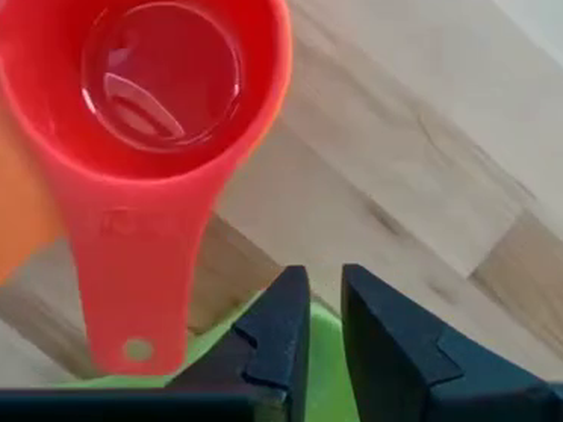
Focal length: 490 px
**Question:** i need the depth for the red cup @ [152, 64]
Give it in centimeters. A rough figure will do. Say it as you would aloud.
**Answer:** eighteen centimetres

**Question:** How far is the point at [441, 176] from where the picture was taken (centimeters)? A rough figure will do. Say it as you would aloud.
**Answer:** twenty centimetres

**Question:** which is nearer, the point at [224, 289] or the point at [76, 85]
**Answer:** the point at [76, 85]

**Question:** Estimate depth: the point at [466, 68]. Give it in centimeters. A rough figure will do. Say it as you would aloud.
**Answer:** nineteen centimetres

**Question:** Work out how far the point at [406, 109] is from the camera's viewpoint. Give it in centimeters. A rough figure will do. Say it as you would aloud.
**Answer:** twenty centimetres

